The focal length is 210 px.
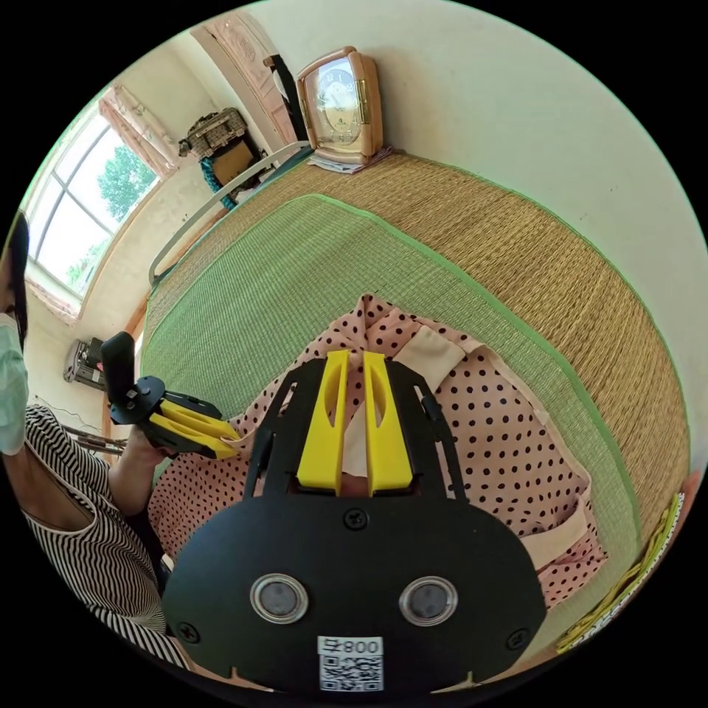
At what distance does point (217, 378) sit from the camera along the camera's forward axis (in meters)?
0.300

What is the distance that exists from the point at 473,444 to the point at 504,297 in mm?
171

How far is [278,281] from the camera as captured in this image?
32.6 centimetres

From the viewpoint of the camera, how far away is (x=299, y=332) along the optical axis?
27.5cm

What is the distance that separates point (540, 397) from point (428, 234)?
25.9 centimetres

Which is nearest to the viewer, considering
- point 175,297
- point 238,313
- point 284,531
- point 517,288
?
point 284,531

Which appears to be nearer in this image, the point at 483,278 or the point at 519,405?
the point at 519,405

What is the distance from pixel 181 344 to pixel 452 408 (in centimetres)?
54.1

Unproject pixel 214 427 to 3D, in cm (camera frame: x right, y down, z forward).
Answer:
(-16.9, 8.0, 20.6)

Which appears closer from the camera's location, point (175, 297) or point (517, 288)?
point (517, 288)

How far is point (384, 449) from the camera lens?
0.069 m

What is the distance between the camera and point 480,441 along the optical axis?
0.167m

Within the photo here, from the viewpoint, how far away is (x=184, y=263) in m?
0.559

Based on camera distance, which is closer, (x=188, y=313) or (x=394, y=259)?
(x=394, y=259)

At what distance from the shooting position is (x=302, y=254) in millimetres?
331

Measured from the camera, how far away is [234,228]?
0.497m

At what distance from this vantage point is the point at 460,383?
0.629ft

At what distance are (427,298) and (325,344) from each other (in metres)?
0.131

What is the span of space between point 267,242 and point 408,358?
1.328 feet

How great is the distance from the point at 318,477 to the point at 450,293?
9.31 inches

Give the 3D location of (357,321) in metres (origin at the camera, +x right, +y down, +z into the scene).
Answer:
(0.001, -0.043, 0.225)

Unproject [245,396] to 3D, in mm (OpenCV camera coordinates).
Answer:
(-158, 51, 269)

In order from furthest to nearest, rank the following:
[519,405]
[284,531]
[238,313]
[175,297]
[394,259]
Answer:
1. [175,297]
2. [238,313]
3. [394,259]
4. [519,405]
5. [284,531]
